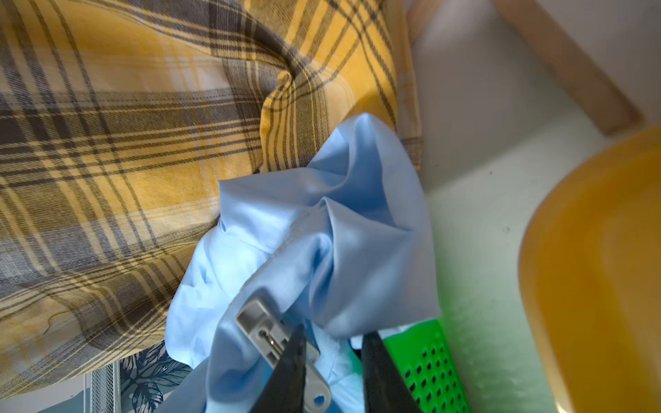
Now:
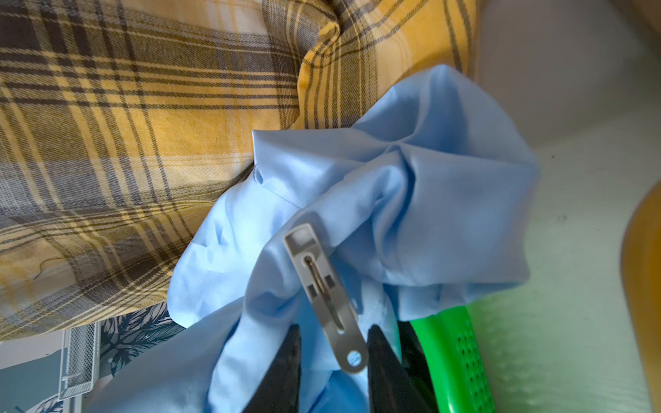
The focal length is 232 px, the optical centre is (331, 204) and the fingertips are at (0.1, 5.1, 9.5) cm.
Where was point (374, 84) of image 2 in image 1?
[325, 122]
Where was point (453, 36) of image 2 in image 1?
[378, 82]
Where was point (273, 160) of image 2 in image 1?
[233, 210]
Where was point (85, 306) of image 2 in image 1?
[91, 354]
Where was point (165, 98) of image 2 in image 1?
[141, 161]
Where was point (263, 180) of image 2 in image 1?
[226, 228]
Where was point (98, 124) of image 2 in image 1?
[84, 193]
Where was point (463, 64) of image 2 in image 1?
[391, 103]
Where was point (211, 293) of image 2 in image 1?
[203, 329]
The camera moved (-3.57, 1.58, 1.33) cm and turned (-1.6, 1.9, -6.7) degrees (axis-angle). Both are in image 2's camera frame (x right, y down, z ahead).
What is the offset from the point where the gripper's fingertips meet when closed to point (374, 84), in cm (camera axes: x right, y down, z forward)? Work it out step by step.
Match in image 1: (325, 122)
Lens distortion: small
With the camera's turn undone = (325, 122) rotated by (1.6, -1.9, 6.7) degrees = (327, 114)
Disparity in x = 327 - 374 = -47 px
Pixels from centre = 327 - 331 = -4 px
Depth = (focal length * move right - pixels from centre * move ahead) / disparity = (232 * (-3.57) - (-4) * 1.33) / (-47) = (-828.24 - (-5.32)) / (-47) = -822.92 / (-47) = 17.5 cm
Right of the camera ~ 3.2 cm
Down from the camera ~ -8.4 cm
Offset = (right, down, depth) - fingertips = (3.2, -8.4, 17.5) - (0.1, 5.1, 9.5) = (3.1, -13.5, 8.0) cm
Between the fingers? no
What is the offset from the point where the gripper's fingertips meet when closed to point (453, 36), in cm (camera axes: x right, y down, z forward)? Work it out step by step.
Match in image 1: (378, 82)
Lens distortion: small
With the camera's turn undone = (378, 82) rotated by (1.6, -1.9, 6.7) degrees = (385, 80)
Disparity in x = 385 - 453 = -68 px
Pixels from centre = 385 - 331 = 54 px
Depth = (focal length * move right - pixels from centre * move ahead) / disparity = (232 * (-3.57) - 54 * 1.33) / (-68) = (-828.24 - 71.82) / (-68) = -900.06 / (-68) = 13.2 cm
Right of the camera ~ 6.9 cm
Down from the camera ~ -8.9 cm
Offset = (right, down, depth) - fingertips = (6.9, -8.9, 13.2) - (0.1, 5.1, 9.5) = (6.8, -14.0, 3.7) cm
Between the fingers? no
